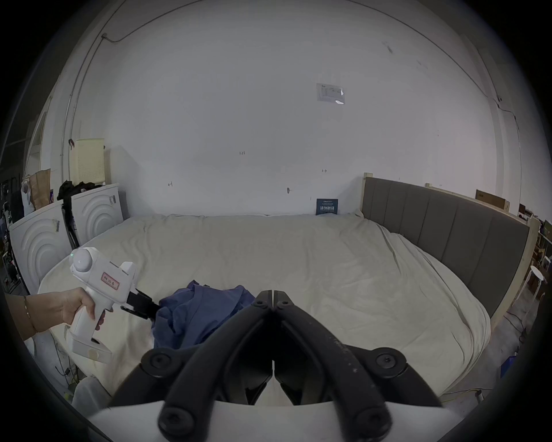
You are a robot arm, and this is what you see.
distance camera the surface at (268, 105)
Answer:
Depth: 996 mm.
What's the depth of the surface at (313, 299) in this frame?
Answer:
I'd estimate 401 mm.
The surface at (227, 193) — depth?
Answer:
That's 1196 mm.
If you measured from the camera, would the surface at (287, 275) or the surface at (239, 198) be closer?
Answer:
The closer one is the surface at (287, 275).
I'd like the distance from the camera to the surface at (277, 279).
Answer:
Around 486 mm.
